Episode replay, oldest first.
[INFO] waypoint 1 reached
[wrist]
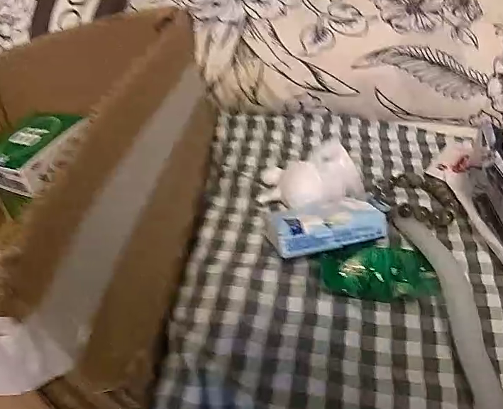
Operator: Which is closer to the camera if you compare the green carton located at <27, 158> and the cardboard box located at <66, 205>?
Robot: cardboard box
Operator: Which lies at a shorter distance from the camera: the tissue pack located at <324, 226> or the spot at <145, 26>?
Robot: tissue pack located at <324, 226>
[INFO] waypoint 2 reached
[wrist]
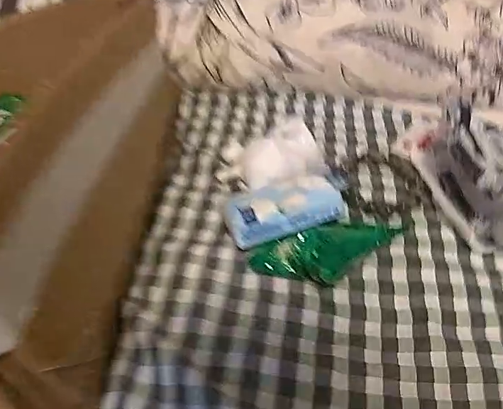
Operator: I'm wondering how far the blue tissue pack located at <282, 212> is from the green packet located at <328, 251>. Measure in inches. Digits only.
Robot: 1.5
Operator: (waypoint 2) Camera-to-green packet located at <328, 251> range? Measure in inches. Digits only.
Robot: 9.7
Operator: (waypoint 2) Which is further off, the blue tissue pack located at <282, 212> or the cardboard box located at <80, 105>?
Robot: blue tissue pack
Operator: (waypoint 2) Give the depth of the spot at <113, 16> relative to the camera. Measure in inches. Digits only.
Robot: 12.1
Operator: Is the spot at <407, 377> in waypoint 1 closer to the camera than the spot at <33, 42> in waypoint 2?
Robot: Yep
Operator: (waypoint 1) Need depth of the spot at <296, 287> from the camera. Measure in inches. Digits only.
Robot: 10.8
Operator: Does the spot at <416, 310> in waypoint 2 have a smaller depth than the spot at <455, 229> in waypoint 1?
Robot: Yep
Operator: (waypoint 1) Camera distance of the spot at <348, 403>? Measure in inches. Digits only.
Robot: 8.1
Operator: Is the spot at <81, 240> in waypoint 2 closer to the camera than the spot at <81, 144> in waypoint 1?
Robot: Nope
